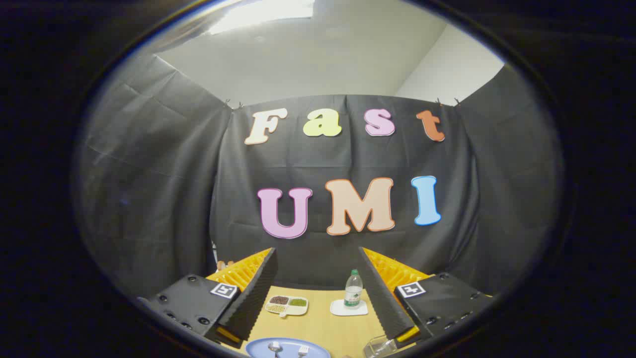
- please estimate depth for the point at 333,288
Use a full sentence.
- From the viewpoint of this photo, the point at 333,288 is 66.0 cm away.
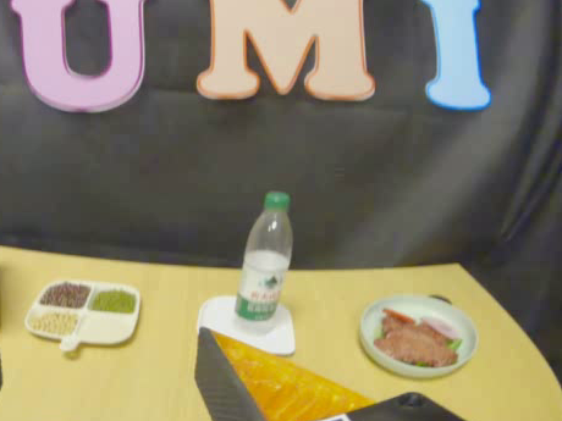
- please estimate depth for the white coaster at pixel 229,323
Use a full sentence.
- From the viewpoint of this photo, the white coaster at pixel 229,323 is 56.1 cm away.
